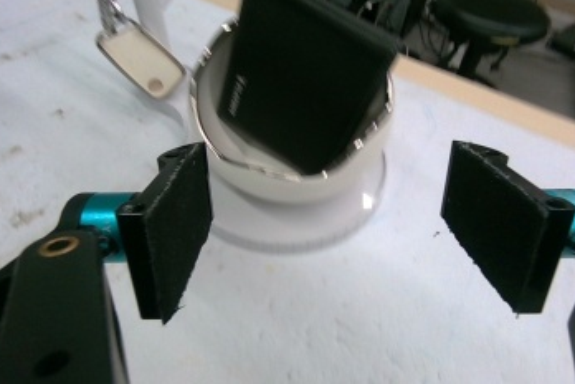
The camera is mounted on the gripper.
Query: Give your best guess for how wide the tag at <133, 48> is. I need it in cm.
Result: 4.0
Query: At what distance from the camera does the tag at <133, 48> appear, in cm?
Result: 30.4
